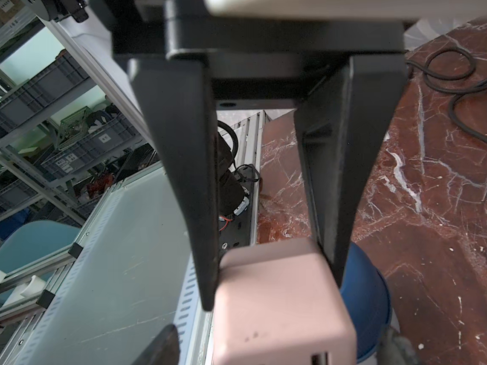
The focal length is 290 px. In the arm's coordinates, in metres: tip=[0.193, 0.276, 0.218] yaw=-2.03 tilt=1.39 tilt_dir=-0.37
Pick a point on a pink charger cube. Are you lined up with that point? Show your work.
Pink charger cube: at (274, 313)
Spot straight below the gripper: (277, 336)
Offset right in the picture ≈ 0.006 m
Offset up in the picture ≈ -0.001 m
Picture right, in the arm's axes = (cos(yaw), sin(yaw)) = (cos(-2.03), sin(-2.03)) = (-0.443, -0.896)
Picture up, in the arm's axes = (-sin(yaw), cos(yaw)) = (0.896, -0.443)
Move = offset right * picture right + offset up * picture up = 0.006 * (-0.443, -0.896) + (-0.001) * (0.896, -0.443) = (-0.004, -0.005) m
Target = tip + move = (0.193, 0.276) + (-0.004, -0.005) = (0.189, 0.271) m
Distance to move = sqrt((-0.004)^2 + (-0.005)^2) = 0.006 m
Lined up (within 0.02 m)? 0.006 < 0.02, so yes
